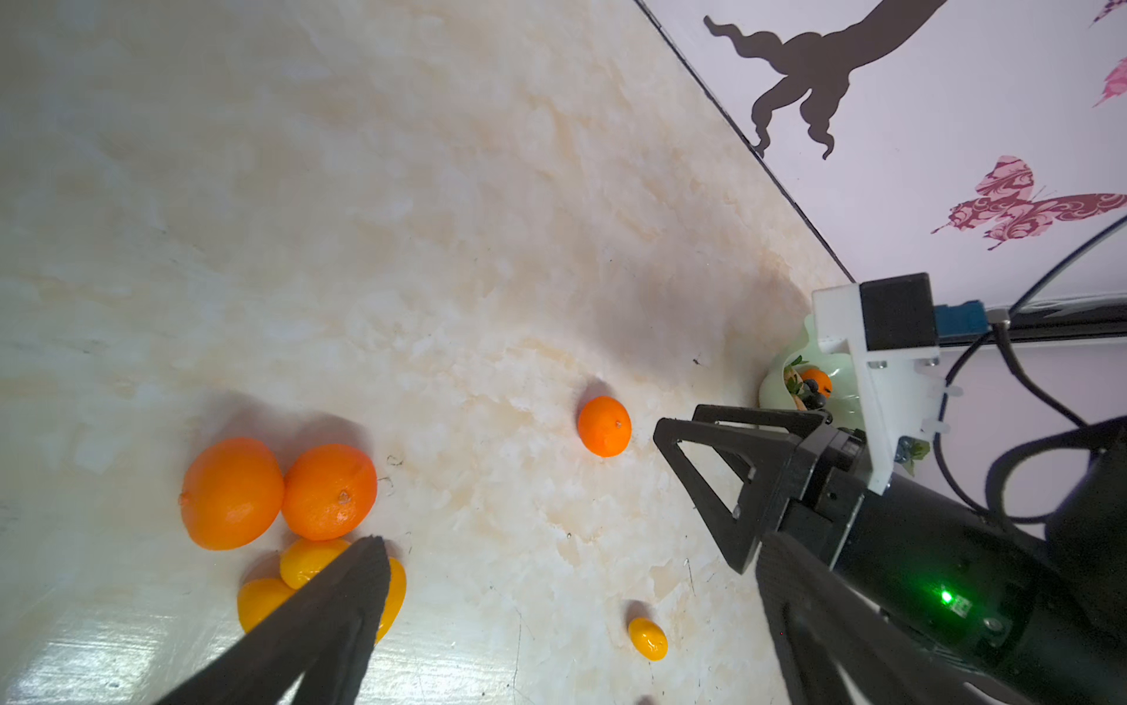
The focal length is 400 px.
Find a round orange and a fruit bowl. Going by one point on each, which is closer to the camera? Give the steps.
Round orange: at (604, 419), depth: about 29.9 cm
Fruit bowl: at (772, 392), depth: about 42.2 cm
Depths: 29.9 < 42.2
Answer: round orange
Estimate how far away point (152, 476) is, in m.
0.179
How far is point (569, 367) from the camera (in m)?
0.318
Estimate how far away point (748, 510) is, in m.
0.191
